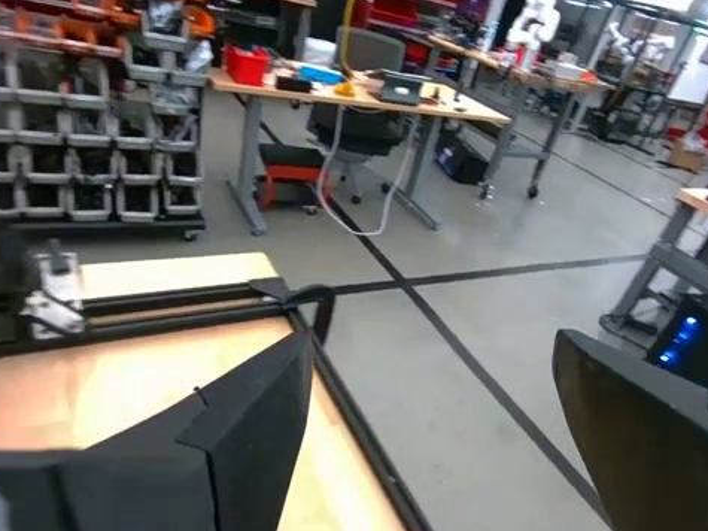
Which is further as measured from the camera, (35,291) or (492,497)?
(492,497)

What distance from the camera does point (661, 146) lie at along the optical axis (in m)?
5.807

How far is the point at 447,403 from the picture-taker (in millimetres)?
1860

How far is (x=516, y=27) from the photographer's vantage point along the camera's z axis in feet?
10.993

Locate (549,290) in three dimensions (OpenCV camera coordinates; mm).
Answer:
(1161, 146, 2787)

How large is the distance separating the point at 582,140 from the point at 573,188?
84.72 inches

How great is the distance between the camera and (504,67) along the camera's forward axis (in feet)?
11.256

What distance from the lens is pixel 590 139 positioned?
20.858 ft

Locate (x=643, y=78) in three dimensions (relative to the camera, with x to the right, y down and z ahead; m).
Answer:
(3.340, -2.160, 5.325)

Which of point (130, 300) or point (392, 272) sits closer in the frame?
point (130, 300)

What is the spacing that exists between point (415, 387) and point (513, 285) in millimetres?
1151

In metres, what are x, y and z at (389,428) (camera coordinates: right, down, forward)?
(0.130, 0.580, 1.704)

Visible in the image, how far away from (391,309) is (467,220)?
4.482ft

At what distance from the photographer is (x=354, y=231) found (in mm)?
2882

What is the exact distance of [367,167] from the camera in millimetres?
3640

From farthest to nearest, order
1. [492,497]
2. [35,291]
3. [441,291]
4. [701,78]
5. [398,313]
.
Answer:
[701,78]
[441,291]
[398,313]
[492,497]
[35,291]

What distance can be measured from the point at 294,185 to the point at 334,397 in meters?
2.399

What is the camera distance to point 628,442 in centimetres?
7.5

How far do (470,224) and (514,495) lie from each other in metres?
2.101

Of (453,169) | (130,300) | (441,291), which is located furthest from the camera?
(453,169)

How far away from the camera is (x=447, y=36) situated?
4412mm

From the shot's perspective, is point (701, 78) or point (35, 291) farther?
point (701, 78)

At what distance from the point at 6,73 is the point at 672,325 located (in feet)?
9.529
